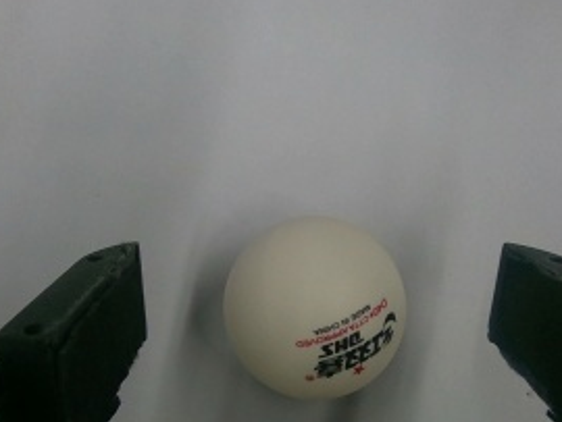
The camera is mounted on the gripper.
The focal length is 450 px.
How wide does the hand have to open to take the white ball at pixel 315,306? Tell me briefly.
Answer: Something like 3.8cm.
